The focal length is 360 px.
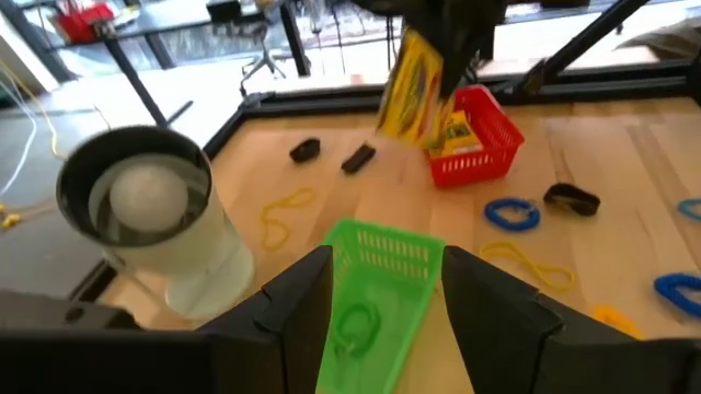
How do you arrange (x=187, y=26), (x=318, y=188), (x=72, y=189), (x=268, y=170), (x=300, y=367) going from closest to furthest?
(x=300, y=367) < (x=72, y=189) < (x=318, y=188) < (x=268, y=170) < (x=187, y=26)

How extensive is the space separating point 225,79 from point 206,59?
0.391 m

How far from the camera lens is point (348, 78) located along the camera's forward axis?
2.423 feet

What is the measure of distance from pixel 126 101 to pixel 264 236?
3.607m

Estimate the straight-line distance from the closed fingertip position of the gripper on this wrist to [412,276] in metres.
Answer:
0.252

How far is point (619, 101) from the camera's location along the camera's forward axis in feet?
1.667

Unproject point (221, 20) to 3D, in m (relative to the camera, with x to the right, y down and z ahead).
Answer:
(-0.678, -0.926, 1.807)

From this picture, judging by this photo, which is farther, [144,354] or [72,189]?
[72,189]

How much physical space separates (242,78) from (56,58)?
6.411 ft

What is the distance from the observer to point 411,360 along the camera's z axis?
0.984 ft

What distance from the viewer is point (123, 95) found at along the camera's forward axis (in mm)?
3412

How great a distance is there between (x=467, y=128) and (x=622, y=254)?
253mm

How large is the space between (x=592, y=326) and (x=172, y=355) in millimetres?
65

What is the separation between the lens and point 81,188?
0.278 m

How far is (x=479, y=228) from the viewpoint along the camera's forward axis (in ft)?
1.281

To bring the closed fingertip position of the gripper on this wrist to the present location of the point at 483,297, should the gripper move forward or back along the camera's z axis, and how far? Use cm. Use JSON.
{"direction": "back", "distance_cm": 3.1}

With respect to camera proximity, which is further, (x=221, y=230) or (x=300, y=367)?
(x=221, y=230)

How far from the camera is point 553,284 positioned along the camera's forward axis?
1.062 feet

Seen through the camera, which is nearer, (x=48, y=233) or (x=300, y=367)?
(x=300, y=367)

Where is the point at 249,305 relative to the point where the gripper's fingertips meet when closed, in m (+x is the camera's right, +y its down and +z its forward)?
(-0.030, 0.001, -0.043)

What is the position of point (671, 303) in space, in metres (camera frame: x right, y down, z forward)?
(0.263, 0.086, 0.290)

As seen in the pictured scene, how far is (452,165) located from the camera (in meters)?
0.417

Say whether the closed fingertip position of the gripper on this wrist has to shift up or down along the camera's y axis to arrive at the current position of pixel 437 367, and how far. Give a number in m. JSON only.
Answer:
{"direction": "down", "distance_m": 0.119}

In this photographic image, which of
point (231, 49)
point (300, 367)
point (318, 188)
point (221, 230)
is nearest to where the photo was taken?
point (300, 367)

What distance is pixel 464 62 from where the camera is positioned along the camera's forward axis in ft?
0.935

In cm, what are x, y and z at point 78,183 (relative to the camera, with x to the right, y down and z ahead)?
(-21.6, -1.3, 27.6)

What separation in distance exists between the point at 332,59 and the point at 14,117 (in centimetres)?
340.2
